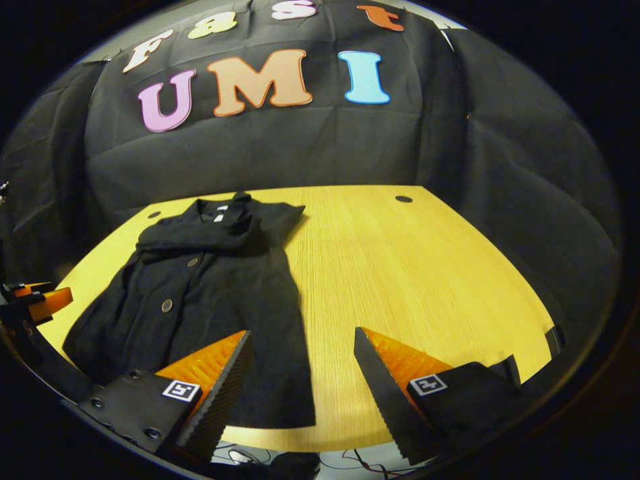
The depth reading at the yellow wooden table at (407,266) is 343 millimetres.
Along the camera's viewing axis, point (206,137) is 654 millimetres out.
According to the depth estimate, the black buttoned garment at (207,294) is 265 millimetres from the camera.
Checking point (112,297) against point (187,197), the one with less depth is point (112,297).
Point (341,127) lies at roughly 675 millimetres from the camera.
